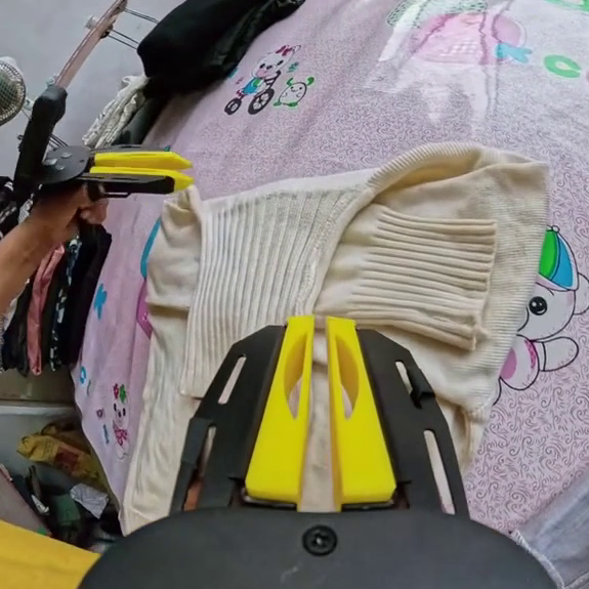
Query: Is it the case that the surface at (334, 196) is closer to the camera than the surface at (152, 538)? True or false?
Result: False.
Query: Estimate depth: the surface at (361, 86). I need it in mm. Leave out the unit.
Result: 283
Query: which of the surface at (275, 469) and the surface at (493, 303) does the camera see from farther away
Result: surface at (493, 303)
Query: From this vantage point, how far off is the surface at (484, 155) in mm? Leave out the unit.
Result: 167
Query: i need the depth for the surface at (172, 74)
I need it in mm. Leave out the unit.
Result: 539
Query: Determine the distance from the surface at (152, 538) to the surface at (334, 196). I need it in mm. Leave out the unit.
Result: 241
